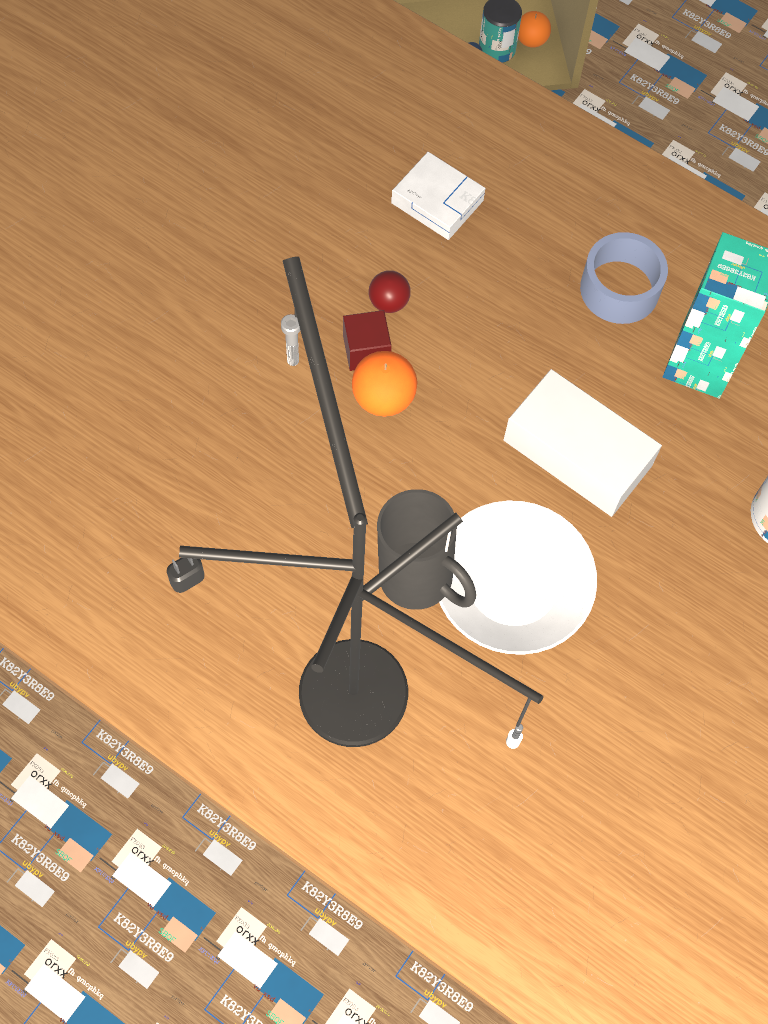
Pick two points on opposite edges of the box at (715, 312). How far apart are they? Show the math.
Real span ~ 7.0 cm
Opposite edges: (692, 303), (755, 330)
Apparent span = sqrt((755 - 692)**2 + (330 - 303)**2) = 69 px
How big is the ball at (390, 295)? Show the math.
Real span ~ 4.7 cm
Opposite edges: (390, 270), (390, 312)
Apparent span = 312 - 270 = 42 px
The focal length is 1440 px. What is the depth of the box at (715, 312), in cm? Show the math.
Depth = focal length * real span / apparent span = 1440 * 7.0 / 69 = 146.1 cm
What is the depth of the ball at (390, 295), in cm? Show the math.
Depth = focal length * real span / apparent span = 1440 * 4.7 / 42 = 161.1 cm
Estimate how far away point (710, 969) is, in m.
1.378
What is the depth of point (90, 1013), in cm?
213.0
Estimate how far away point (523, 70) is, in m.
2.817
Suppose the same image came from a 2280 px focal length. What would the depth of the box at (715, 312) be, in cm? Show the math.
Depth = focal length * real span / apparent span = 2280 * 7.0 / 69 = 231.3 cm
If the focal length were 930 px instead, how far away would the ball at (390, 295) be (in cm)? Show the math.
Depth = focal length * real span / apparent span = 930 * 4.7 / 42 = 104.1 cm
